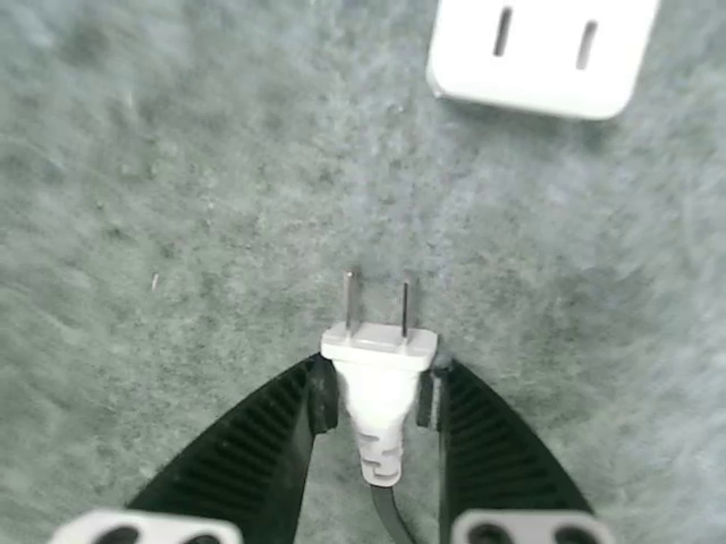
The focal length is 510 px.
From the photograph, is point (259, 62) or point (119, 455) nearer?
point (259, 62)

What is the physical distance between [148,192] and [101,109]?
0.02 metres

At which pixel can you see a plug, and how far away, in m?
(378, 345), 0.109 m

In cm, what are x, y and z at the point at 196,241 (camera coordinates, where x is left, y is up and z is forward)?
(4.0, 0.7, 11.5)

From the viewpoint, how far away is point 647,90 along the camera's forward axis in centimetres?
9.5

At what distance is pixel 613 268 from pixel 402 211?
0.153 feet

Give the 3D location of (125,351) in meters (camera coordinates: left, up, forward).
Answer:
(0.062, -0.020, 0.129)

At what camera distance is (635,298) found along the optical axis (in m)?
0.11

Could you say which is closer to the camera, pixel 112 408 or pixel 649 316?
pixel 649 316

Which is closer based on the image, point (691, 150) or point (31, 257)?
point (691, 150)

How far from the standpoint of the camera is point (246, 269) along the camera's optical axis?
0.12 metres

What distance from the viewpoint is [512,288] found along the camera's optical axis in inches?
4.46

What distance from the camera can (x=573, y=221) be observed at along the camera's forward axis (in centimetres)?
10.6

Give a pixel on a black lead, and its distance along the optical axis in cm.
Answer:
[391, 524], 14.2 cm

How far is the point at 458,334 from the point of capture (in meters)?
0.12

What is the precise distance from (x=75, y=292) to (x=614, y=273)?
12.4 centimetres

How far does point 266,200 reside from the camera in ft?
0.36

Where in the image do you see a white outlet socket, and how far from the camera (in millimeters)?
(542,52), 75 millimeters

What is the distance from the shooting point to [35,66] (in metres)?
0.10

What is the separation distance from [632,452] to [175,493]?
109 millimetres
